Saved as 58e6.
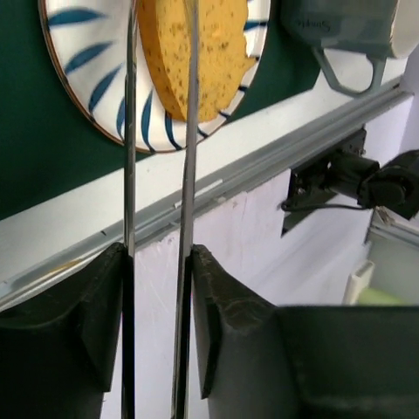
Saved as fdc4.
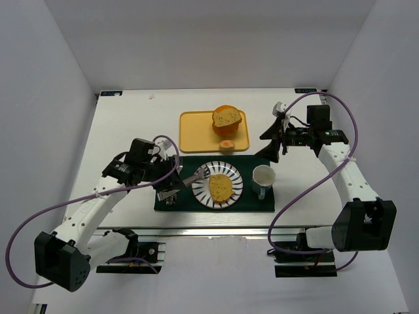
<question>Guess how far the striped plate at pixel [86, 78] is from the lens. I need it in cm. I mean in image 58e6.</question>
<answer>I'd estimate 22.6 cm.</answer>
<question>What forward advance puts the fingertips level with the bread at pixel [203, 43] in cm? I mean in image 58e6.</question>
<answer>17.2 cm forward.</answer>
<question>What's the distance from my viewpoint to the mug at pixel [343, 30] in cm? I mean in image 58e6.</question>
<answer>Roughly 28.3 cm from the viewpoint.</answer>
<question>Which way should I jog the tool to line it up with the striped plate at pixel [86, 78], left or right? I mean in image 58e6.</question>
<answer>Pretty sure it's left.</answer>
